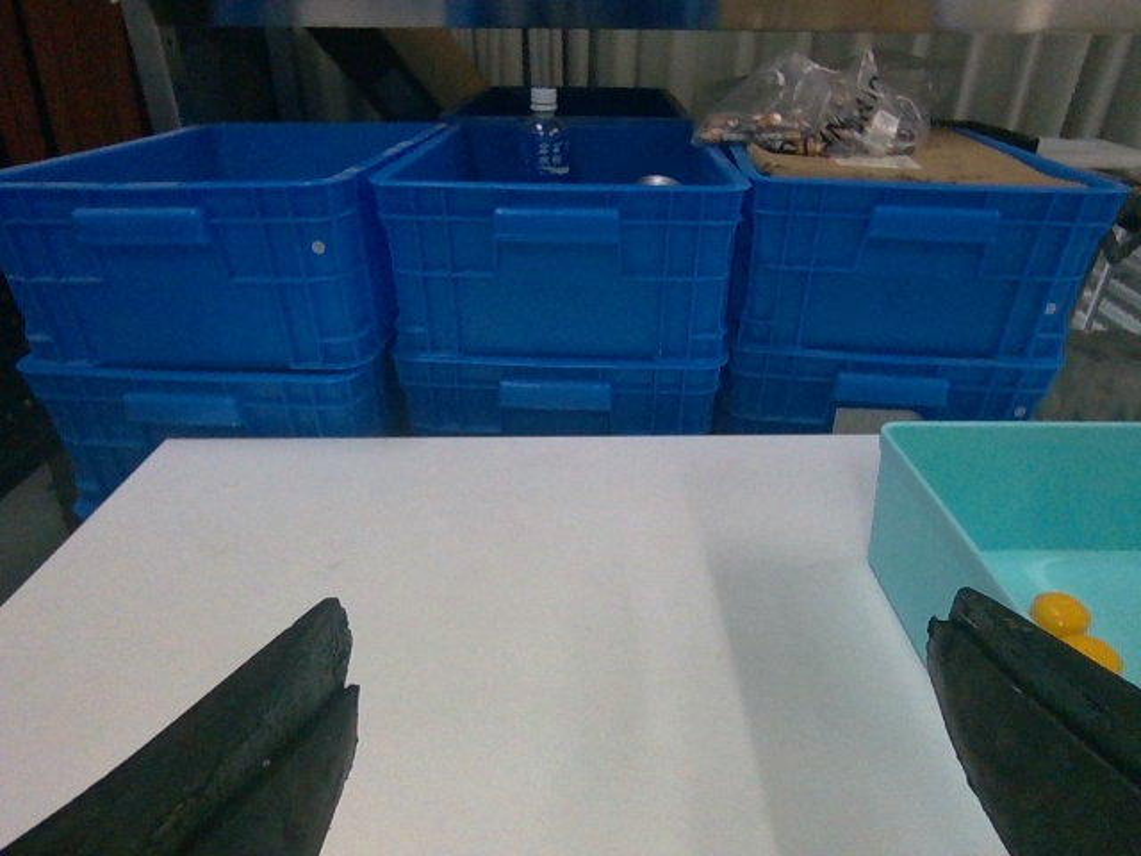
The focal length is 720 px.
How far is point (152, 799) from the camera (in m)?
0.07
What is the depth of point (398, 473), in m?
0.58
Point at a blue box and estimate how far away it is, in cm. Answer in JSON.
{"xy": [913, 268], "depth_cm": 63.5}
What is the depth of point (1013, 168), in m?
0.72
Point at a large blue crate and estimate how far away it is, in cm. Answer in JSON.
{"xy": [603, 266], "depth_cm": 60.8}
